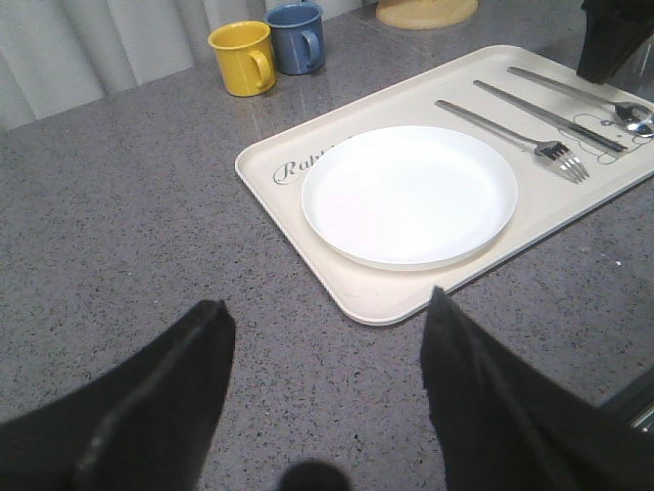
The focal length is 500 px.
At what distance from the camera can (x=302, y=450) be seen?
299 mm

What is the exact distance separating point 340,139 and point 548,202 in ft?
0.699

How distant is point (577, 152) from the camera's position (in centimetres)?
46.4

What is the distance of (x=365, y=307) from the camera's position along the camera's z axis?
366 mm

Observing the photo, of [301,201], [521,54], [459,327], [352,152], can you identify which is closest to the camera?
[459,327]

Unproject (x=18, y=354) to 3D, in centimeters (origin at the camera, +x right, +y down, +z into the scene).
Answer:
(-23.2, 9.9, 37.9)

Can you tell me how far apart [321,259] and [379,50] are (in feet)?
1.241

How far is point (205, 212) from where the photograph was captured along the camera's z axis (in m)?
0.473

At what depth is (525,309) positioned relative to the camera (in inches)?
13.75

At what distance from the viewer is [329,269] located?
1.301 feet

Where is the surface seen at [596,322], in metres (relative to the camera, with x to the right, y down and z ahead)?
(0.178, 0.066, 0.335)

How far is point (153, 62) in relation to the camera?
26.80 inches

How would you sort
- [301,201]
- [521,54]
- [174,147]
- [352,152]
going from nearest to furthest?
1. [301,201]
2. [352,152]
3. [174,147]
4. [521,54]

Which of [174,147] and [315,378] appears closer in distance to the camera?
[315,378]

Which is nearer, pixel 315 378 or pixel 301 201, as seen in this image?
pixel 315 378

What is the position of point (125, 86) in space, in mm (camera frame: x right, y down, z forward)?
(-275, -185, 685)

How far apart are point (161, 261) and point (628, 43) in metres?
0.459

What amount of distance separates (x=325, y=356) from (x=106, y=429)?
0.284 meters

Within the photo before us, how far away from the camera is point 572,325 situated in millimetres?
335

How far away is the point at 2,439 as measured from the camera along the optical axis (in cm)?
6.5

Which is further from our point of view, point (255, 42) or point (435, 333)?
point (255, 42)
